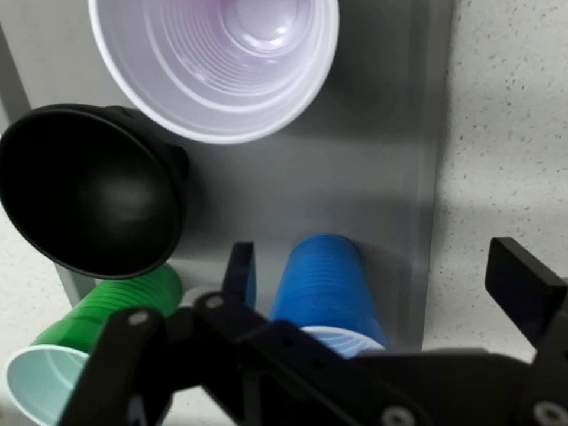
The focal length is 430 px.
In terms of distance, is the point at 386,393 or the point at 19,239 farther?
the point at 19,239

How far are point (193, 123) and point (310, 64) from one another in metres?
0.06

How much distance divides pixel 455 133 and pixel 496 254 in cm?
15.5

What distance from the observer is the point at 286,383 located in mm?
84

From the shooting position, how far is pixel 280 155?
1.010 feet

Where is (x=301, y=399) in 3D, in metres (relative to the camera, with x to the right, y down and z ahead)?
(0.003, 0.035, 0.081)

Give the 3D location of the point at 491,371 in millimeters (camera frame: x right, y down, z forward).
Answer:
(42, 32, 87)

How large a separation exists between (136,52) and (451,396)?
172mm

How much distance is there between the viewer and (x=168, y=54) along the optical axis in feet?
0.67

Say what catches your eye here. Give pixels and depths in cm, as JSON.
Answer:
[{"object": "purple cup", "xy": [216, 67], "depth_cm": 23.1}]

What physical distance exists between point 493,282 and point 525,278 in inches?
0.91

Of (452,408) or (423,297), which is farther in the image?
(423,297)

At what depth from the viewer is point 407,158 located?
29.6 cm

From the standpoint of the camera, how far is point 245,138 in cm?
17.5

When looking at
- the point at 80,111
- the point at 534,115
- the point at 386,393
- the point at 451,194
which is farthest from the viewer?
the point at 451,194

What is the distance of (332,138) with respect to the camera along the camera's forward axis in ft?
0.97

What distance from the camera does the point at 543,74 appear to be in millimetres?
261

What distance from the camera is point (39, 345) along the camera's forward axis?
0.853ft
